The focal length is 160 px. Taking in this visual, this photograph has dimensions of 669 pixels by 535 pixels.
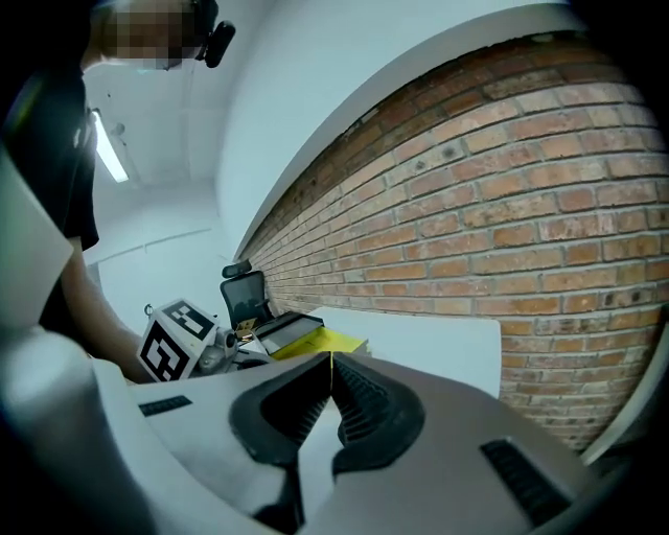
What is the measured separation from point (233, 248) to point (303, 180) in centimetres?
171.7

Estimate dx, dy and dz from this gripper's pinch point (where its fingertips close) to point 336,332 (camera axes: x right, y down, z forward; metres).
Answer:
(0.010, 0.131, 0.351)

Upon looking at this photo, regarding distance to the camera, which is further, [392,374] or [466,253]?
[466,253]

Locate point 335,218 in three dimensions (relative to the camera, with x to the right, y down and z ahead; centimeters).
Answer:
(0.0, -22.4, 64.7)

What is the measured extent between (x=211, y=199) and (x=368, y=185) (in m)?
3.206

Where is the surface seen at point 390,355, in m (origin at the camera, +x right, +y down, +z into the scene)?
(0.135, 0.206, 0.349)

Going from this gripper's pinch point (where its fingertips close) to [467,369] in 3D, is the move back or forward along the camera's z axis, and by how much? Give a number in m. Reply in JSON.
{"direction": "forward", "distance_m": 0.112}

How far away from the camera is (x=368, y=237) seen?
1.802 ft

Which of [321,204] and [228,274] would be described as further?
[228,274]

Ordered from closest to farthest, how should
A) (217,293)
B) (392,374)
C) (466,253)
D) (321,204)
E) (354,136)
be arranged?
(392,374) < (466,253) < (354,136) < (321,204) < (217,293)

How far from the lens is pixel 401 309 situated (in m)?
0.524

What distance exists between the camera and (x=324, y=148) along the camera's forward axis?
1.683 feet

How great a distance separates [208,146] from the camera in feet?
5.126

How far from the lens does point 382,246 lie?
0.519 meters

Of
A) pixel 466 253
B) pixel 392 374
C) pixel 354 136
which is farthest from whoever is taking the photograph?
pixel 354 136

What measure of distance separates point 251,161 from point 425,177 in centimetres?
101.1

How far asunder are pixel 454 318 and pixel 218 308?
9.974 ft

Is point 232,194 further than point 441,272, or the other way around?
point 232,194

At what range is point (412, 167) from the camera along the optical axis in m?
0.370

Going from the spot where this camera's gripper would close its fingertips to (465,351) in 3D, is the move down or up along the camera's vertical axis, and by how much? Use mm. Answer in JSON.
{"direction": "down", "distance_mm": 119}

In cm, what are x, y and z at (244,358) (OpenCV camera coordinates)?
(-11.9, 11.4, 17.4)

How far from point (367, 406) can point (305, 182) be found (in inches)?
33.14

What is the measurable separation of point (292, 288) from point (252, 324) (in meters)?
0.617

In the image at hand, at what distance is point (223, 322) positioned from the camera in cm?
230.4

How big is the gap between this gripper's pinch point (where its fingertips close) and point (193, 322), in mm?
146

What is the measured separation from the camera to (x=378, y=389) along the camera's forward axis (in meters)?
0.064

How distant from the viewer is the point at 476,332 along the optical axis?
0.296 meters
